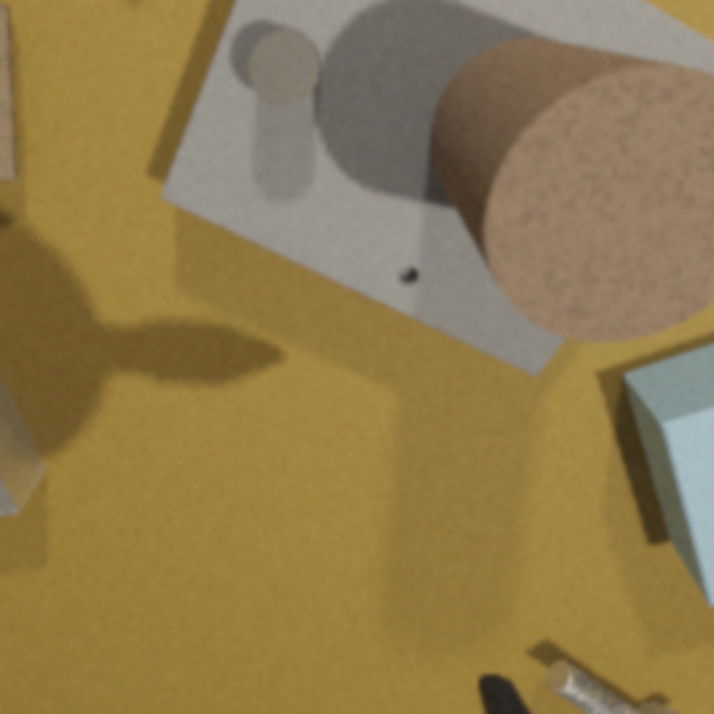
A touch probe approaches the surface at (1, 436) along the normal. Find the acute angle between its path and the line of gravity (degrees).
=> 90
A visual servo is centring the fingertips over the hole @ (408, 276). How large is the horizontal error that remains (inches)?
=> 2.0
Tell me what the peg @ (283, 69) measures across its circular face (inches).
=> 0.6
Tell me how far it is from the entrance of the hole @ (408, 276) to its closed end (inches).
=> 0.2
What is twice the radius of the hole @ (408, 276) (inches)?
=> 0.2
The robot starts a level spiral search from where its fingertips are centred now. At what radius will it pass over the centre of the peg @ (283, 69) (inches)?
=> 3.4
